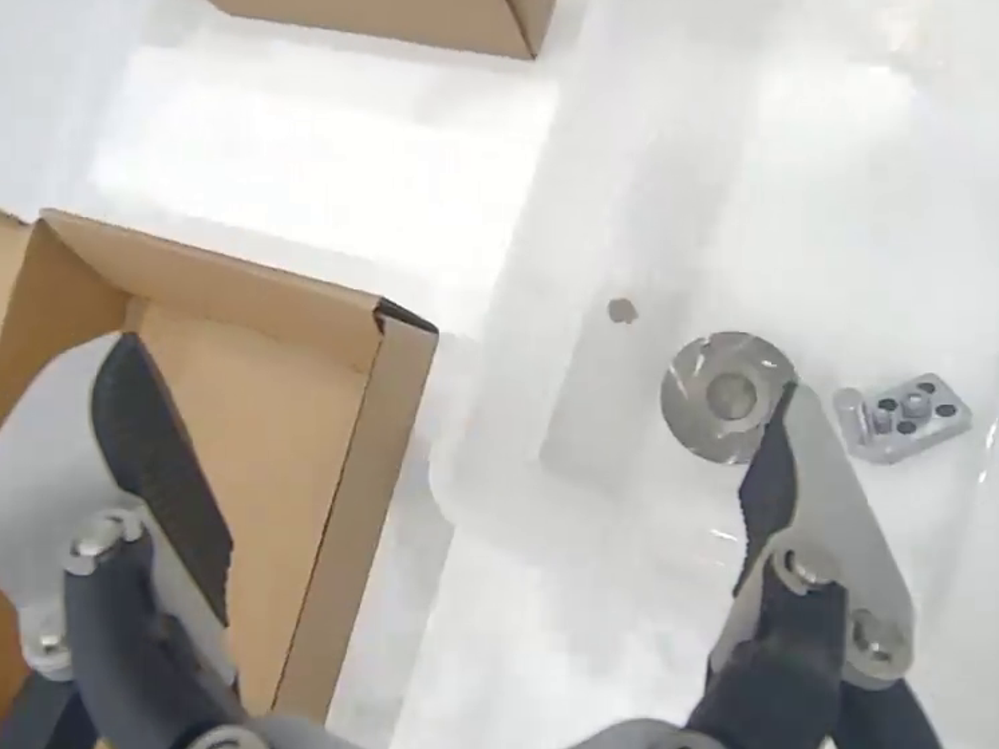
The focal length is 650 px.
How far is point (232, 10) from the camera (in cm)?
36.4
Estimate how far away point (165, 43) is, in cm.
38.5
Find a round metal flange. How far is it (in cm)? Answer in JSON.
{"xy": [722, 385], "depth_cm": 25.6}
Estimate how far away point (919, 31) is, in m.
0.26
